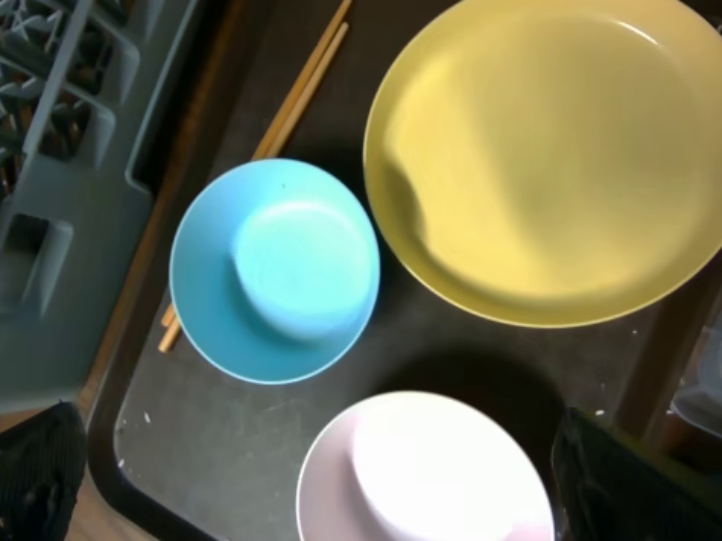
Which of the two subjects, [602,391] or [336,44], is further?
[336,44]

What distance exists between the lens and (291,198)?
294mm

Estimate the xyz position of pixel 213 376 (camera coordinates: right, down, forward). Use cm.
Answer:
(-9.5, 6.8, 30.9)

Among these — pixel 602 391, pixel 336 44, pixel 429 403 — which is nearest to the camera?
pixel 429 403

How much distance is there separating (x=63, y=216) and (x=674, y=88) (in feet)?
1.081

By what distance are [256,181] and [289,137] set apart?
5.0 centimetres

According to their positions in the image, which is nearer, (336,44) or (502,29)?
(502,29)

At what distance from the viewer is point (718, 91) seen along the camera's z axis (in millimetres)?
252

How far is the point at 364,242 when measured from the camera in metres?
0.289

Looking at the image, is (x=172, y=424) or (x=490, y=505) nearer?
(x=490, y=505)

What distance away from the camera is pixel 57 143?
0.247 m

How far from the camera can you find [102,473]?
317 millimetres

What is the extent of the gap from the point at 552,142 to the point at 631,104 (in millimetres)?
40

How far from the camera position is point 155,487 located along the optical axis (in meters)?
0.312

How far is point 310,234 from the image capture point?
0.301 meters

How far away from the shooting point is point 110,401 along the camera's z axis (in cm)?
32.0

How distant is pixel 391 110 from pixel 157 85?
0.146 metres

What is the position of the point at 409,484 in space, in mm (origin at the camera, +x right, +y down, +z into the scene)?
(27, 120, 281)

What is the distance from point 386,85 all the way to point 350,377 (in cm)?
16.9

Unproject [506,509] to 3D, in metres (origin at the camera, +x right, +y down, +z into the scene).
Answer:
(0.075, 0.125, 0.264)

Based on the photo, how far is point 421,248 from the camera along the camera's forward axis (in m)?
0.286

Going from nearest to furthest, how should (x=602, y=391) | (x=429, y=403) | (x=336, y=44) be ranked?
(x=429, y=403), (x=602, y=391), (x=336, y=44)

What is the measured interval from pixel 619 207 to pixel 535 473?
14.1cm
